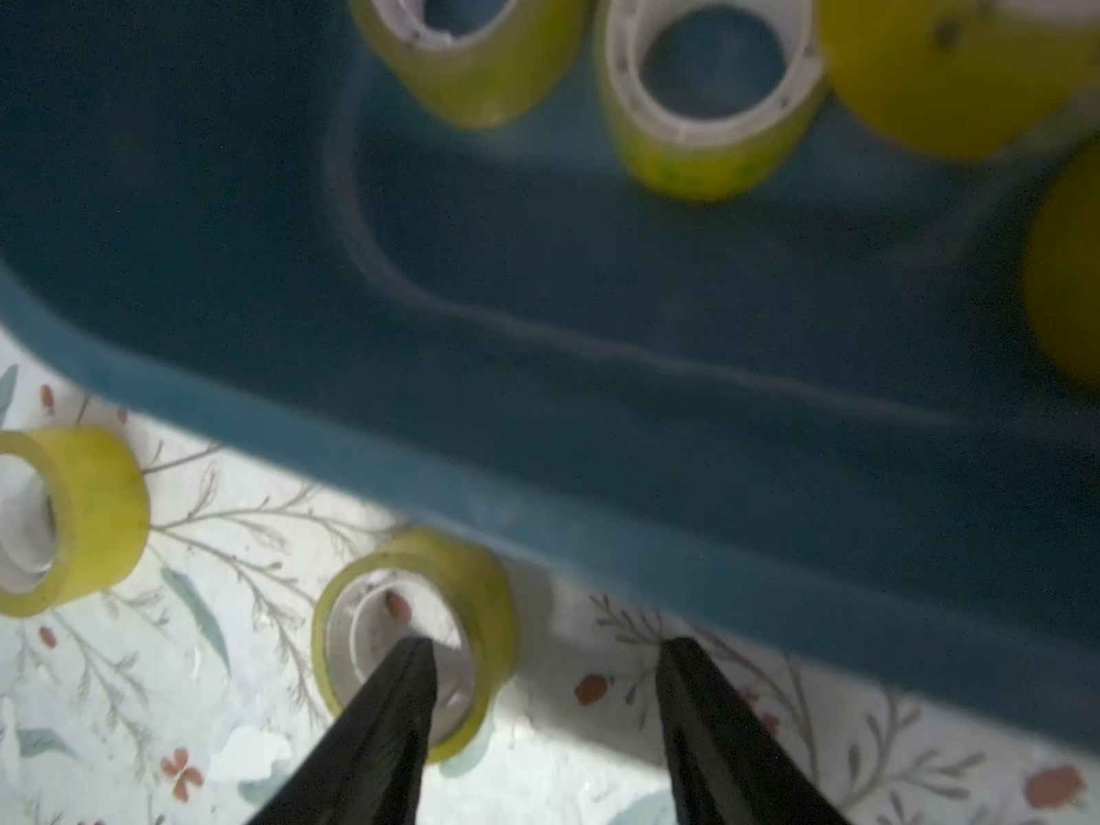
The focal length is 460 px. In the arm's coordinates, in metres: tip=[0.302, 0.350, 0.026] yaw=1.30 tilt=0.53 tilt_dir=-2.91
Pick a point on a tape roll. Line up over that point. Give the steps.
Tape roll: pixel (75, 531)
Spot straight below the gripper: (559, 643)
Gap right in the picture ≈ -0.126 m
Gap up in the picture ≈ 0.019 m
Picture right, in the arm's axes = (cos(yaw), sin(yaw)) = (cos(1.30), sin(1.30)) = (0.267, 0.964)
Picture up, in the arm's axes = (-sin(yaw), cos(yaw)) = (-0.964, 0.267)
Move = gap right × picture right + gap up × picture up = -0.126 × (0.267, 0.964) + 0.019 × (-0.964, 0.267) = (-0.052, -0.116) m
New position = tip + move = (0.302, 0.350) + (-0.052, -0.116) = (0.250, 0.234) m
Distance to move = √((-0.052)² + (-0.116)²) = 0.127 m
Lined up before the move (within 0.02 m)? 0.127 ≥ 0.02, so no
